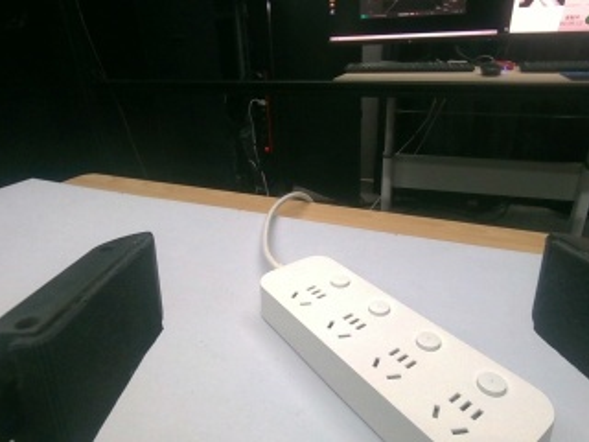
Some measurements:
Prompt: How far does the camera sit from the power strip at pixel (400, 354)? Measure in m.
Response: 0.23 metres.

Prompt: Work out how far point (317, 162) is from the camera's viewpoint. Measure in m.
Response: 2.19 metres.

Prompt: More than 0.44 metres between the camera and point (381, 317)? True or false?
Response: False.

